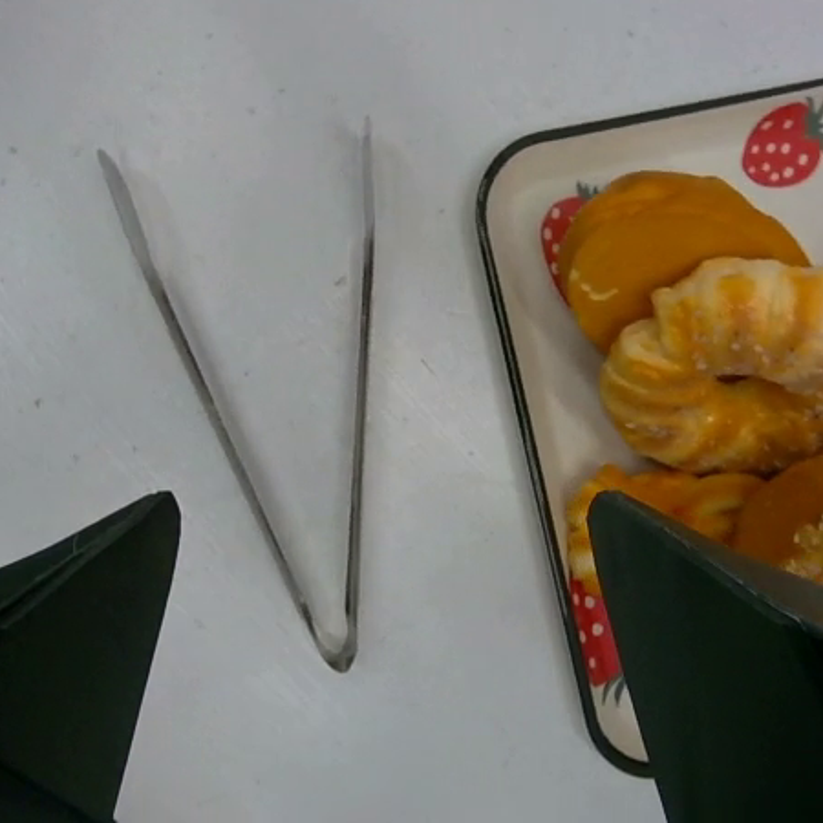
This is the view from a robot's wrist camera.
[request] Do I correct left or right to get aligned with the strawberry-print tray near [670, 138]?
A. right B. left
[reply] A. right
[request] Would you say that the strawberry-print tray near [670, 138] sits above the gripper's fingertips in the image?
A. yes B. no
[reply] A. yes
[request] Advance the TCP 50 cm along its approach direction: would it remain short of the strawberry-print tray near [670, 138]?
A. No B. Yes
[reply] A. No
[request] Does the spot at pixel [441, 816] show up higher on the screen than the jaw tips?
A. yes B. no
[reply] B. no
